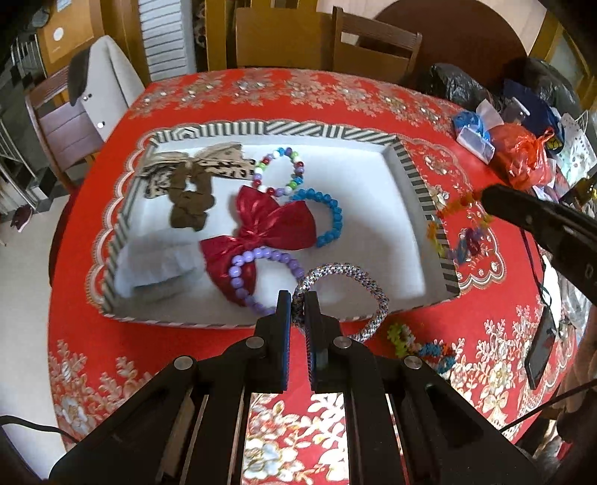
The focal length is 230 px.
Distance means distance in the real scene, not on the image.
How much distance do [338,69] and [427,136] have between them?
549mm

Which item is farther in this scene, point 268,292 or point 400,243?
point 400,243

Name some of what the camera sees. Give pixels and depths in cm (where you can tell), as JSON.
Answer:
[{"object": "leopard bow", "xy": [216, 164], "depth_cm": 22.6}, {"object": "translucent rainbow bead bracelet", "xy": [459, 224]}, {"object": "brown scrunchie", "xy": [190, 202], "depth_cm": 20.2}, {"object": "blue bead bracelet", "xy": [332, 209]}, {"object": "multicolour bead bracelet", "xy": [280, 168]}, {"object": "phone", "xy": [541, 351]}]

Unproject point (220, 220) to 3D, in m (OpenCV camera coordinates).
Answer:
(-0.076, -0.024, 0.223)

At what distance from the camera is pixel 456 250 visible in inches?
9.78

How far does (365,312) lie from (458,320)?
12.6 cm

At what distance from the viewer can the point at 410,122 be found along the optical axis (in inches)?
14.73

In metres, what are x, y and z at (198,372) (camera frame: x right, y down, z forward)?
(-0.032, 0.042, 0.062)

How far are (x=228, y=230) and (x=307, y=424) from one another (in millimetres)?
195

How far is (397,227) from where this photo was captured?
246 millimetres

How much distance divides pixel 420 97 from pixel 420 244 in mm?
503

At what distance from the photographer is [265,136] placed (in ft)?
0.868

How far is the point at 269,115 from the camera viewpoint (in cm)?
31.7

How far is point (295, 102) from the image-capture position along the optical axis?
1.128 ft

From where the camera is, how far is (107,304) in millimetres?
142

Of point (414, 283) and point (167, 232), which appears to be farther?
point (414, 283)

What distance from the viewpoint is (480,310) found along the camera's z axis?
21.4 cm
